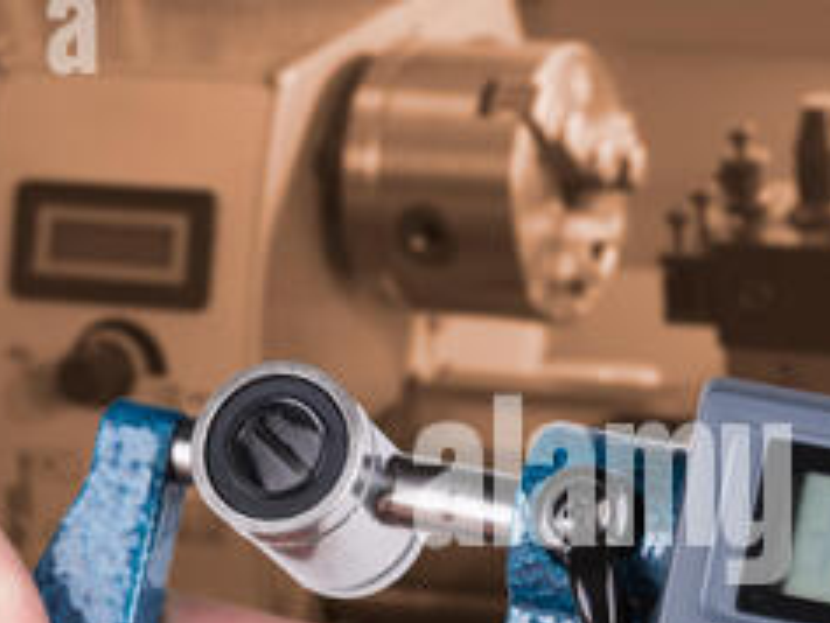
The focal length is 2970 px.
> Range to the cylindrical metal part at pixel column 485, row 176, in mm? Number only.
1157
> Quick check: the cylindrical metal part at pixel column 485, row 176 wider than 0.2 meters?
no
